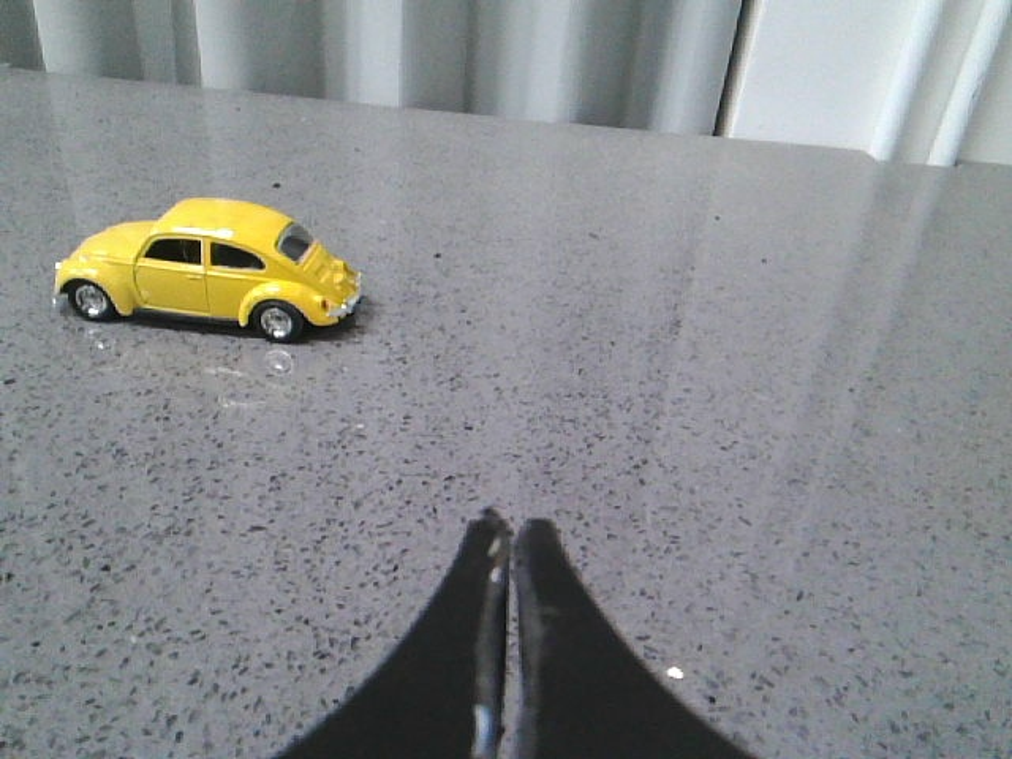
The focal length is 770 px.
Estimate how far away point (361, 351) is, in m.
0.29
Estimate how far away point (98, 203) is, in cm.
38.9
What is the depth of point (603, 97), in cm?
64.0
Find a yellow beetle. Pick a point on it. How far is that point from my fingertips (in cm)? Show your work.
Where the fingertips would meet: pixel (516, 573), depth ~ 11.7 cm
Yellow beetle: pixel (219, 260), depth ~ 28.0 cm
Ahead = object depth - fingertip depth = 28.0 - 11.7 = 16.3 cm
Right of the fingertips ~ -10.6 cm
Down from the fingertips ~ -6.9 cm
Distance = sqrt(ahead**2 + right**2 + down**2) = sqrt(16.3**2 + (-10.6)**2 + (-6.9)**2) = 20.6 cm
